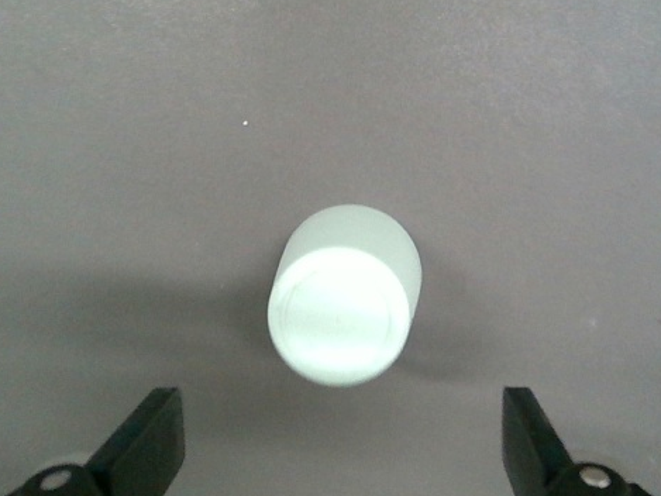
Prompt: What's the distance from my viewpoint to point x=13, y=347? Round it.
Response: 0.32 m

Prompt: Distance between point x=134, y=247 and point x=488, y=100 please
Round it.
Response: 0.21 m

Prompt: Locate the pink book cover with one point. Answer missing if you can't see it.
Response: missing

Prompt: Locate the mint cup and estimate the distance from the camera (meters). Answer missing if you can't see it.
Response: x=344, y=312, 0.21 m

